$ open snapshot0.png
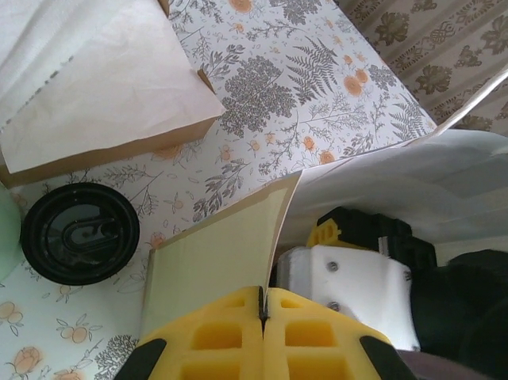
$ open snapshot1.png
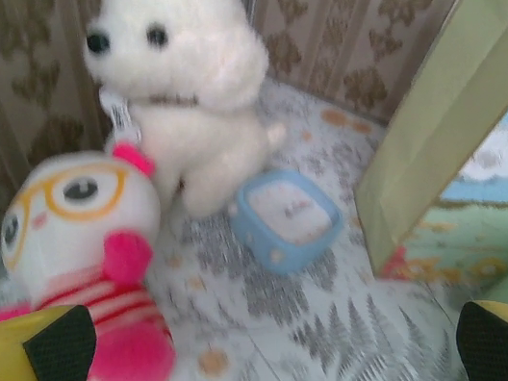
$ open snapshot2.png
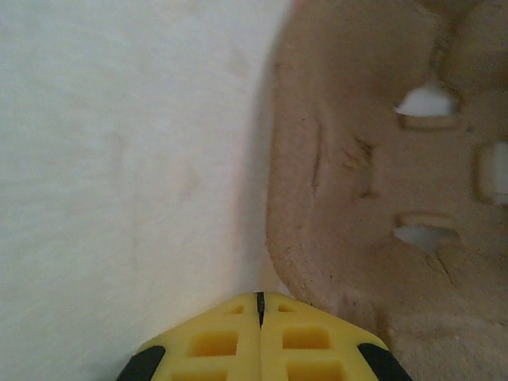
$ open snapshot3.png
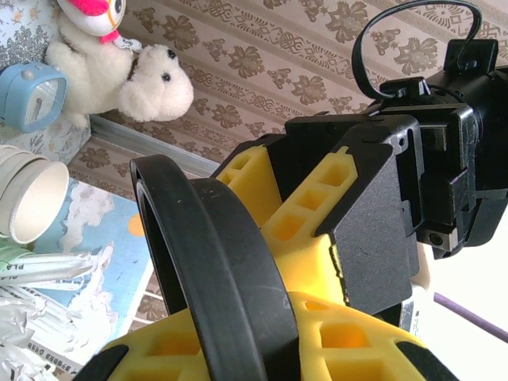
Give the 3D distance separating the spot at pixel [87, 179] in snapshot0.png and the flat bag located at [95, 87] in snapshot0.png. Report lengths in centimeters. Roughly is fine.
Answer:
9
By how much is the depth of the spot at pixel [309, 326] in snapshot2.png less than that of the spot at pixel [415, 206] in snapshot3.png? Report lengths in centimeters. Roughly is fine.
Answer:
5
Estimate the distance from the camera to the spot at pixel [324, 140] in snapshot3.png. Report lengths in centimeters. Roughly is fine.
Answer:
14
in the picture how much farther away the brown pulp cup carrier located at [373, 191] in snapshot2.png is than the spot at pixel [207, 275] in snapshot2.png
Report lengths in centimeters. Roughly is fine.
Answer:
4
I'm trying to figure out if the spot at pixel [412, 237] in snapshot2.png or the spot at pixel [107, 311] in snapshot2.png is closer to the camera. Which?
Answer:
spot at pixel [107, 311] in snapshot2.png
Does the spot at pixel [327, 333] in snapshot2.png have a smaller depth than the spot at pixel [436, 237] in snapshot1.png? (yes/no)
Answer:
Yes
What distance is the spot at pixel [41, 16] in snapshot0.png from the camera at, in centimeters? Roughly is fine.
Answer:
6
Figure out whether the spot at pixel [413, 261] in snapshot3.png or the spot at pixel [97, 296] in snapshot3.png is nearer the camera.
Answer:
spot at pixel [413, 261] in snapshot3.png
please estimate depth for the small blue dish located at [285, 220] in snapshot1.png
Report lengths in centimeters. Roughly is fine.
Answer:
35
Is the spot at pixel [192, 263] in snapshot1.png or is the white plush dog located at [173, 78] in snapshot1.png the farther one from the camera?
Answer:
spot at pixel [192, 263] in snapshot1.png
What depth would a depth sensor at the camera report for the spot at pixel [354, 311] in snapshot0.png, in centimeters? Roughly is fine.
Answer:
15
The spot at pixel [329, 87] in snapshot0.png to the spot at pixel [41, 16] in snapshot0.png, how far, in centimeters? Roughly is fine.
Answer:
51
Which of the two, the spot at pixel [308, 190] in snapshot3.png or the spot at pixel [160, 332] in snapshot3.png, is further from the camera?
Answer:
spot at pixel [308, 190] in snapshot3.png
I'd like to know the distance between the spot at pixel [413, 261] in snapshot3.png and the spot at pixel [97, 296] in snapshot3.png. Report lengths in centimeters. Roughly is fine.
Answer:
38
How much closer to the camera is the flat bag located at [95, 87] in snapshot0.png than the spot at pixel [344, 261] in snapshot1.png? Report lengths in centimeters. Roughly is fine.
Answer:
7
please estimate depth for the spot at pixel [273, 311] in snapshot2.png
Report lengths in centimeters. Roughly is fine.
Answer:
8
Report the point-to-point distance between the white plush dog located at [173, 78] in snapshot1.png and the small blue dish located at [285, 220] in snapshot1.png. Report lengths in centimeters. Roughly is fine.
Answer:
16
